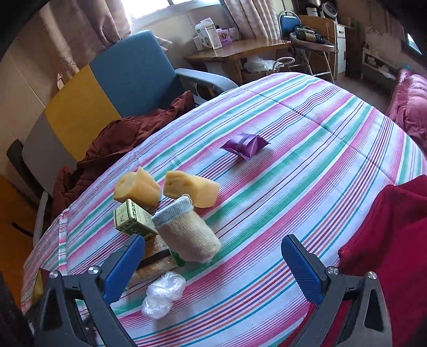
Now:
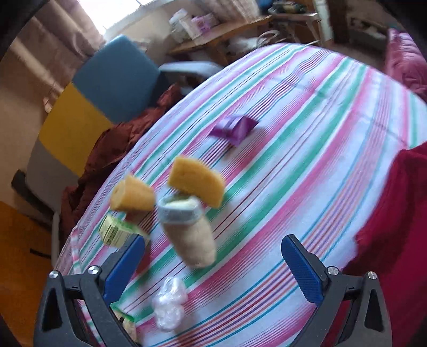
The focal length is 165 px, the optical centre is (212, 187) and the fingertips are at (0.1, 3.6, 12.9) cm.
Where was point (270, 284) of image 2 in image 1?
[262, 284]
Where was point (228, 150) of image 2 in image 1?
[237, 163]
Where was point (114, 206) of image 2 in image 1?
[119, 196]
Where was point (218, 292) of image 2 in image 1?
[214, 288]
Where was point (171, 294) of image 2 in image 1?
[167, 289]
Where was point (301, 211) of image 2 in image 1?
[295, 225]
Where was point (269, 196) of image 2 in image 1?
[269, 209]
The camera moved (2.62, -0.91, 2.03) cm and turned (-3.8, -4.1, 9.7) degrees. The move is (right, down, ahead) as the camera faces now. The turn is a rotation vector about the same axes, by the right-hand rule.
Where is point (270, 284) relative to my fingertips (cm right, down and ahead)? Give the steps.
Match in image 1: (262, 284)
Lens distortion: significant, but it mostly cancels in the depth
Corrected for the turn = (262, 284) rotated by (3.8, 4.1, -9.7) degrees = (288, 262)
Disparity in y = 262 - 284 = -22 px
Pixels from centre = 262 - 187 = 75 px
Depth = (focal length · move down - pixels from centre · move ahead) / disparity = (165 · (-0.91) - 75 · 2.03) / (-22) = (-150.15 - 152.25) / (-22) = -302.4 / (-22) = 13.7 cm
Right of the camera ≈ 5.7 cm
Down from the camera ≈ 9.7 cm
Offset = (right, down, depth) - fingertips = (5.7, 9.7, 13.7) - (0.1, 3.6, 12.9) = (5.6, 6.1, 0.8) cm
Between the fingers? no
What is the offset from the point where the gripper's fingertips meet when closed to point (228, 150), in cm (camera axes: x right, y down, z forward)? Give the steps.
Match in image 1: (237, 163)
Lens distortion: small
Corrected for the turn = (237, 163) rotated by (3.8, 4.1, -9.7) degrees = (244, 146)
Disparity in x = 244 - 228 = 16 px
Pixels from centre = 244 - 212 = 32 px
Depth = (focal length · move right - pixels from centre · move ahead) / disparity = (165 · 2.62 - 32 · 2.03) / 16 = (432.3 - 64.96) / 16 = 367.34 / 16 = 23.0 cm
Right of the camera ≈ 2.2 cm
Down from the camera ≈ -5.3 cm
Offset = (right, down, depth) - fingertips = (2.2, -5.3, 23.0) - (0.1, 3.6, 12.9) = (2.1, -8.9, 10.1) cm
Between the fingers? no
